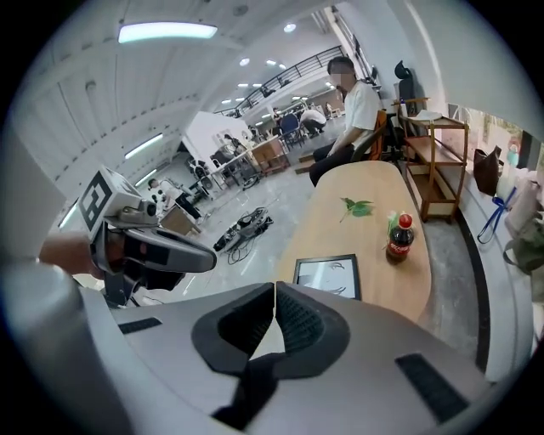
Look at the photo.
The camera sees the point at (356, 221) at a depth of 47 cm.
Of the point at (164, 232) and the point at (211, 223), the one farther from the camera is the point at (211, 223).
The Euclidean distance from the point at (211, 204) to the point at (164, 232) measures 418 cm.
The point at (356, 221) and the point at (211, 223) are 276 cm apart.
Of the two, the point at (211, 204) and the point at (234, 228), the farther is the point at (211, 204).
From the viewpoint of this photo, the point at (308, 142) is 313 cm away.
